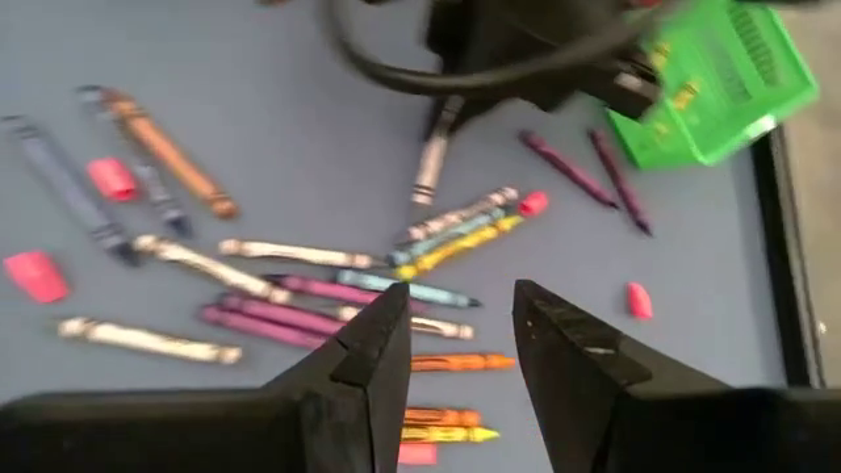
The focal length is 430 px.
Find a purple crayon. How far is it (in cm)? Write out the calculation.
Location: (535, 143)
Opposite edges: (520, 131), (618, 207)
Span in pixels = sqrt((618 - 520)^2 + (207 - 131)^2) = 124 px
Real span ≈ 9.2 cm
Depth = focal length * real span / span in pixels = 430 * 9.2 / 124 = 31.9 cm
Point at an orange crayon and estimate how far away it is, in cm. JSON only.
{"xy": [460, 361], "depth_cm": 25.3}
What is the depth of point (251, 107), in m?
0.247
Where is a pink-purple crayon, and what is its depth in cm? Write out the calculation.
Location: (597, 137)
Opposite edges: (593, 130), (646, 234)
Span in pixels = sqrt((646 - 593)^2 + (234 - 130)^2) = 117 px
Real span ≈ 8.8 cm
Depth = focal length * real span / span in pixels = 430 * 8.8 / 117 = 32.3 cm
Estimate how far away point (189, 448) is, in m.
0.036
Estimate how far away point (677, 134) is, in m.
0.276
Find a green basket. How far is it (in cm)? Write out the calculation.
Location: (726, 57)
Opposite edges: (620, 136), (784, 31)
Span in pixels = sqrt((784 - 620)^2 + (136 - 31)^2) = 195 px
Real span ≈ 15.3 cm
Depth = focal length * real span / span in pixels = 430 * 15.3 / 195 = 33.7 cm
